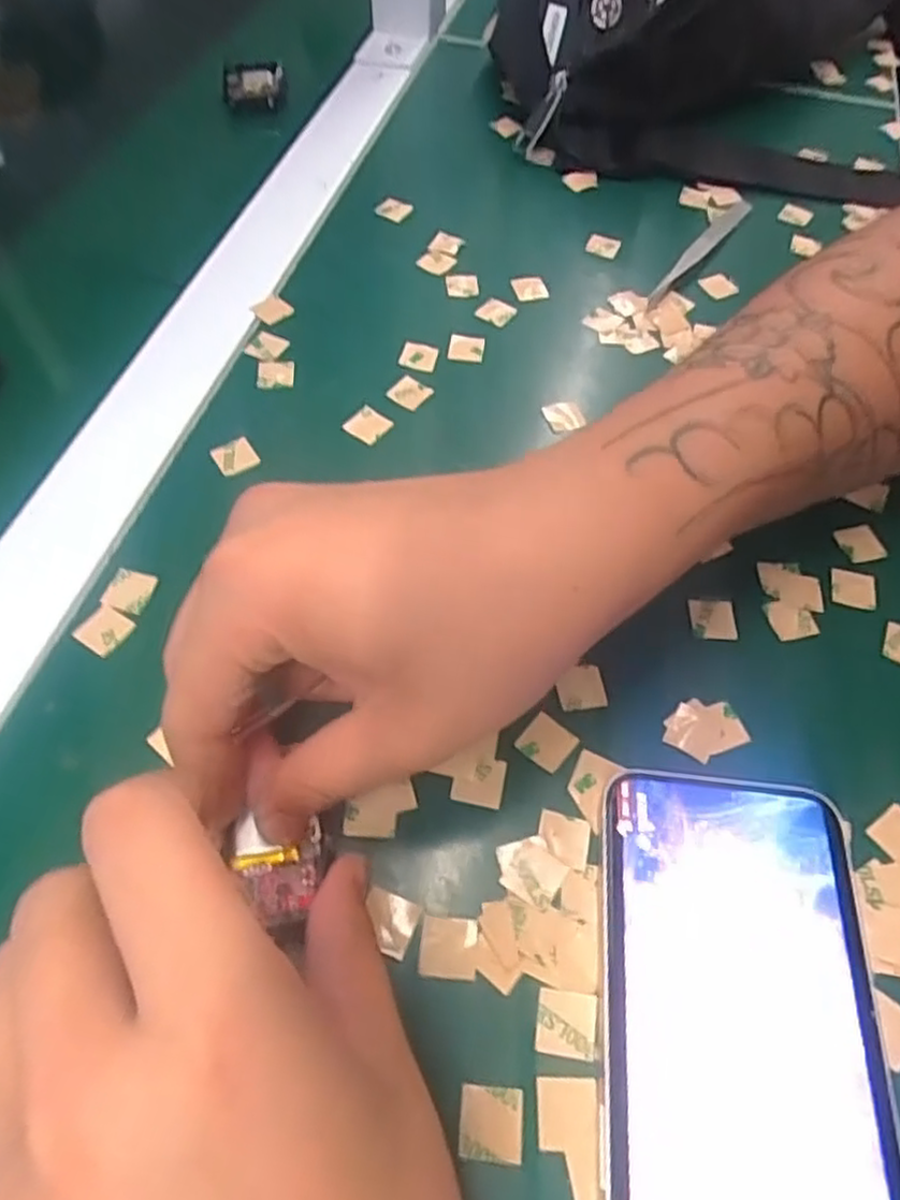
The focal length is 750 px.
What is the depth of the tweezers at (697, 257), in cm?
37.8
